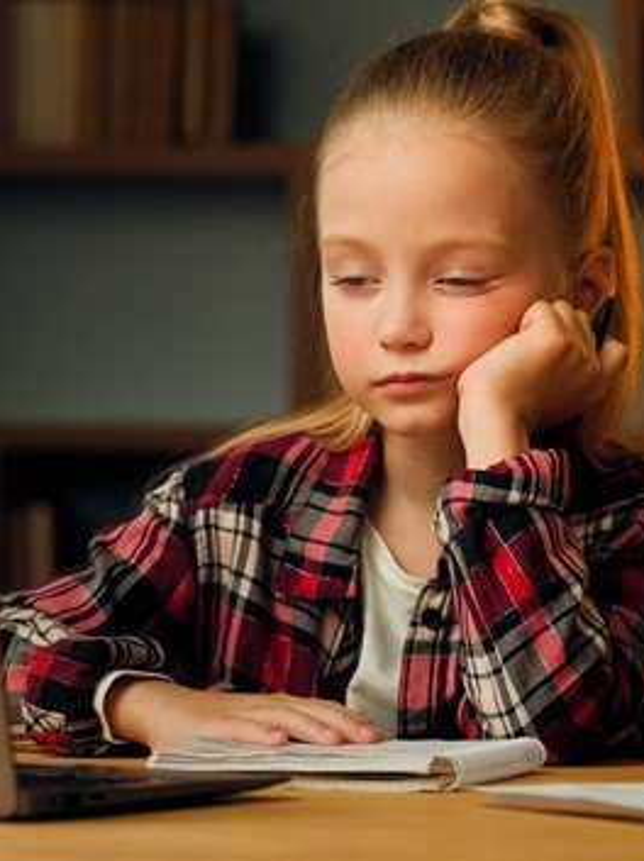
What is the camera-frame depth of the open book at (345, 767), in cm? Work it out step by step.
Edges: (148, 764), (545, 764)
Physical span across the view ≈ 18.8 cm
Apparent span = 545 - 148 = 397 px
Focal length ≈ 3750 px
Distance = focal length · physical span / apparent span = 3750 · 18.8 / 397 = 177.6 cm
